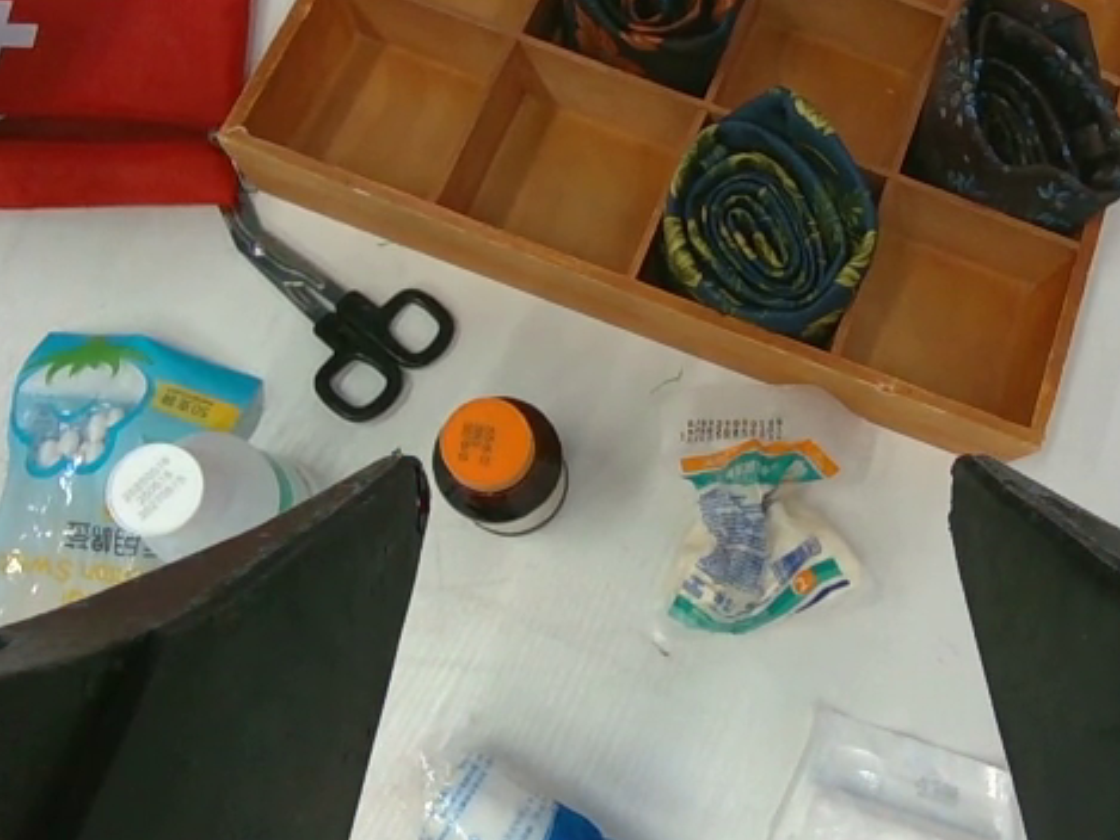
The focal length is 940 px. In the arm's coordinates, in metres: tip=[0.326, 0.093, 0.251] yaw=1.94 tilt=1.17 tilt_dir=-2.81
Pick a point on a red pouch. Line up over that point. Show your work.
Red pouch: at (101, 36)
Going straight down, the gripper lands at: (634, 572)
Error right in the image ≈ -0.230 m
Error up in the image ≈ 0.218 m
Image right, in the arm's axes = (cos(yaw), sin(yaw)) = (cos(1.94), sin(1.94)) = (-0.361, 0.933)
Image up, in the arm's axes = (-sin(yaw), cos(yaw)) = (-0.933, -0.361)
Move = error right × image right + error up × image up = -0.230 × (-0.361, 0.933) + 0.218 × (-0.933, -0.361) = (-0.120, -0.293) m
New position = tip + move = (0.326, 0.093) + (-0.120, -0.293) = (0.206, -0.200) m
Length of the move = √((-0.120)² + (-0.293)²) = 0.317 m
Lined up before the move (within 0.02 m)? 0.317 ≥ 0.02, so no
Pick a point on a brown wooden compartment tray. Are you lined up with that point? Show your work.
Brown wooden compartment tray: at (414, 108)
Going straight down, the gripper lands at: (634, 572)
Error right in the image ≈ -0.104 m
Error up in the image ≈ 0.203 m
Image right, in the arm's axes = (cos(yaw), sin(yaw)) = (cos(1.94), sin(1.94)) = (-0.361, 0.933)
Image up, in the arm's axes = (-sin(yaw), cos(yaw)) = (-0.933, -0.361)
Move = error right × image right + error up × image up = -0.104 × (-0.361, 0.933) + 0.203 × (-0.933, -0.361) = (-0.152, -0.170) m
New position = tip + move = (0.326, 0.093) + (-0.152, -0.170) = (0.174, -0.077) m
Length of the move = √((-0.152)² + (-0.170)²) = 0.228 m
Lined up (within 0.02 m)? 0.228 ≥ 0.02, so no
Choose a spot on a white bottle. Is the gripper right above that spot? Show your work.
White bottle: at (189, 495)
Going straight down, the gripper lands at: (634, 572)
Error right in the image ≈ -0.138 m
Error up in the image ≈ 0.015 m
Image right, in the arm's axes = (cos(yaw), sin(yaw)) = (cos(1.94), sin(1.94)) = (-0.361, 0.933)
Image up, in the arm's axes = (-sin(yaw), cos(yaw)) = (-0.933, -0.361)
Move = error right × image right + error up × image up = -0.138 × (-0.361, 0.933) + 0.015 × (-0.933, -0.361) = (0.036, -0.134) m
New position = tip + move = (0.326, 0.093) + (0.036, -0.134) = (0.362, -0.041) m
Length of the move = √(0.036² + (-0.134)²) = 0.139 m
Lined up (within 0.02 m)? 0.139 ≥ 0.02, so no
